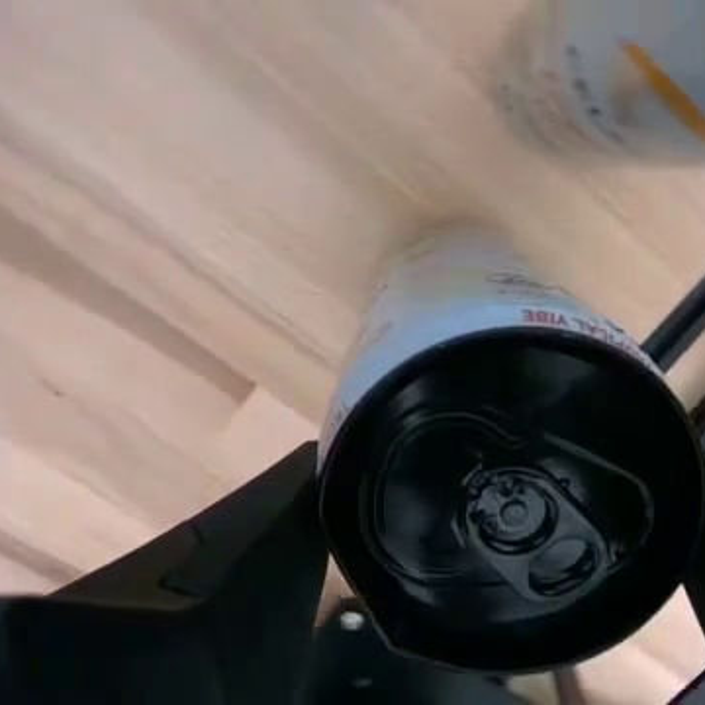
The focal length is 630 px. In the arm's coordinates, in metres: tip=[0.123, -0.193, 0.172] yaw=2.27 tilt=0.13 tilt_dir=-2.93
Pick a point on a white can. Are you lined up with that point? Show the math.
White can: at (508, 498)
Where the gripper would land: (507, 461)
Offset right in the image ≈ -0.003 m
Offset up in the image ≈ 0.001 m
Image right, in the arm's axes = (cos(yaw), sin(yaw)) = (cos(2.27), sin(2.27)) = (-0.644, 0.765)
Image up, in the arm's axes = (-sin(yaw), cos(yaw)) = (-0.765, -0.644)
Move = offset right × image right + offset up × image up = -0.003 × (-0.644, 0.765) + 0.001 × (-0.765, -0.644) = (0.001, -0.003) m
Target = tip + move = (0.123, -0.193) + (0.001, -0.003) = (0.124, -0.196) m
Distance to move = √(0.001² + (-0.003)²) = 0.003 m
Lined up (within 0.02 m)? 0.003 < 0.02, so yes
